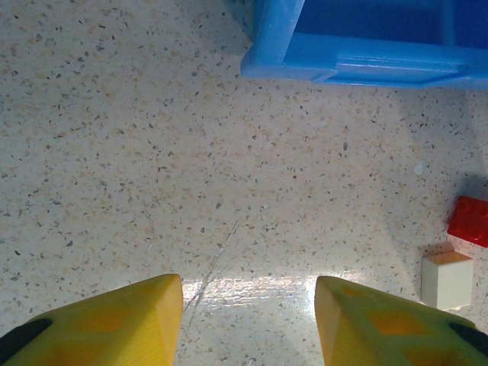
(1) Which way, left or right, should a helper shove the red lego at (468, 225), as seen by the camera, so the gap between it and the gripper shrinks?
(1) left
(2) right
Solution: 1
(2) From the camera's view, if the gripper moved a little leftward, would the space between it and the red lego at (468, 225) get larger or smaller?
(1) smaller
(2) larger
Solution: 2
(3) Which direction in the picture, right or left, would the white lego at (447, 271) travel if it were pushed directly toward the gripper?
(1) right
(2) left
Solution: 2
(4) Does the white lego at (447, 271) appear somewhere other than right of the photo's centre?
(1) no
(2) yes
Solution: 1
